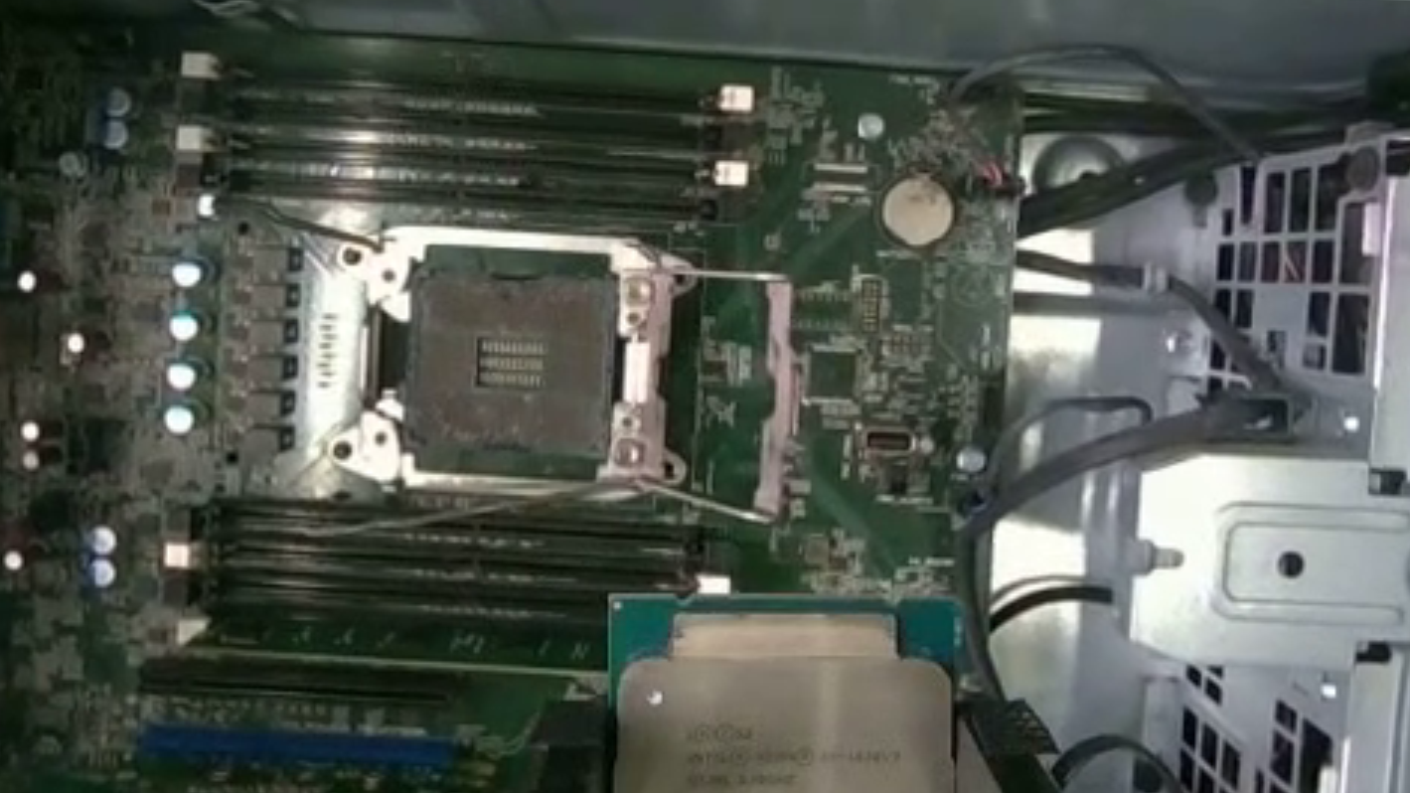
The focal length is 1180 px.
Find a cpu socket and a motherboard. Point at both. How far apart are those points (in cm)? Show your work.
Cpu socket: pixel (520, 347), depth ~ 34.0 cm
Motherboard: pixel (347, 362), depth ~ 34.1 cm
Offset across the image ~ 5.1 cm
Depth offset = 34.1 - 34.0 = 0.1 cm
Straight-line distance = sqrt(offset across the image**2 + depth offset**2) = sqrt(5.1**2 + 0.1**2) = 5.1 cm
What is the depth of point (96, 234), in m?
0.340
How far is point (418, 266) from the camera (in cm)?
34.0
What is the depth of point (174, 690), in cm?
33.6
